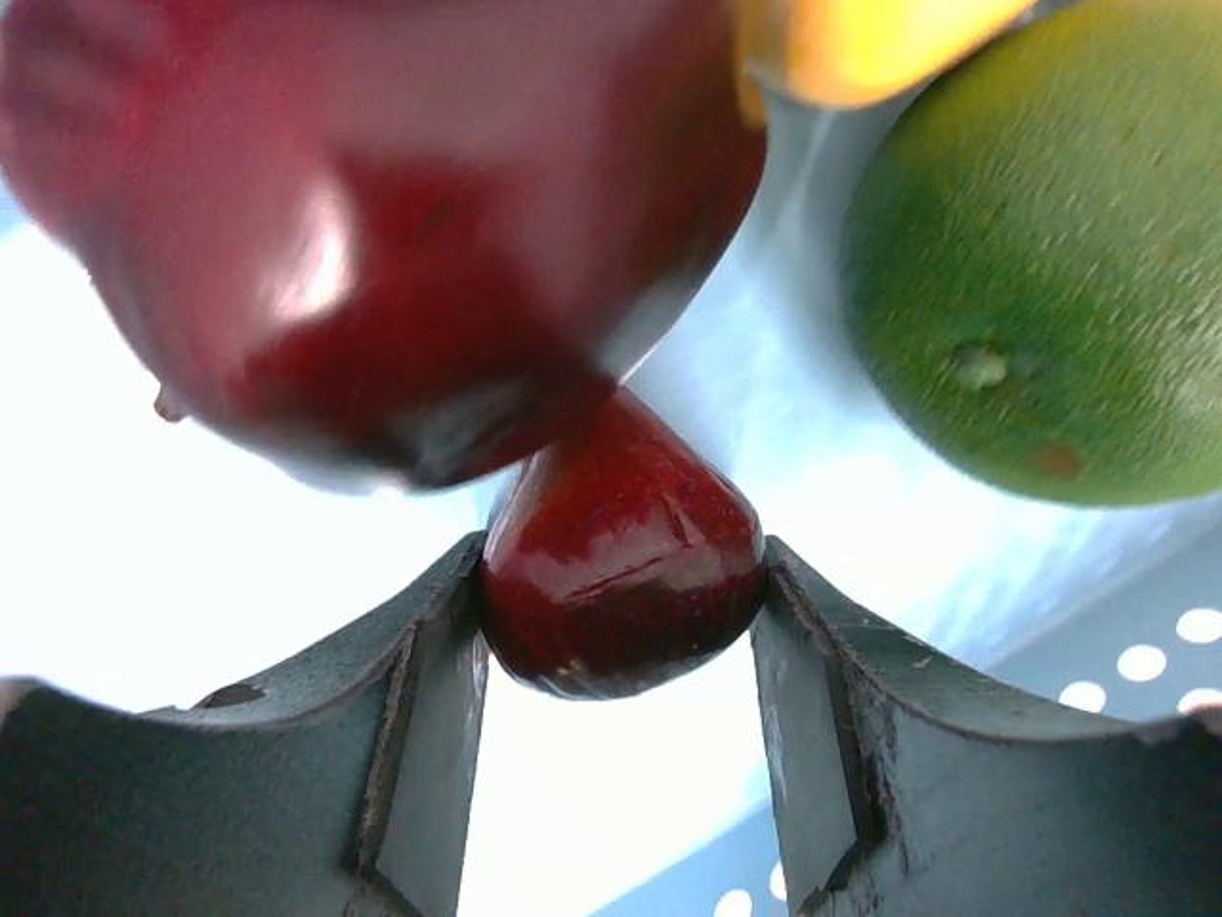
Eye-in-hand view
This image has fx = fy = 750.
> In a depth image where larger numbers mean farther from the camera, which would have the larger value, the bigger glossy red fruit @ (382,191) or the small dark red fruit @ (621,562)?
The small dark red fruit.
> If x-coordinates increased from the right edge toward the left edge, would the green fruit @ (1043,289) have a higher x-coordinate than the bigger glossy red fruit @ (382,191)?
No.
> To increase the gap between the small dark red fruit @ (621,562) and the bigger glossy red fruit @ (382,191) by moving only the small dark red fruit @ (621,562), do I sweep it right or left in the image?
Right.
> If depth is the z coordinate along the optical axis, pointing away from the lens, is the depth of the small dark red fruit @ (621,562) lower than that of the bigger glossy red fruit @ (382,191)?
No.
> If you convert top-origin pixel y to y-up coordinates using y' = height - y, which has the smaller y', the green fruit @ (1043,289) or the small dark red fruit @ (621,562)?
The small dark red fruit.
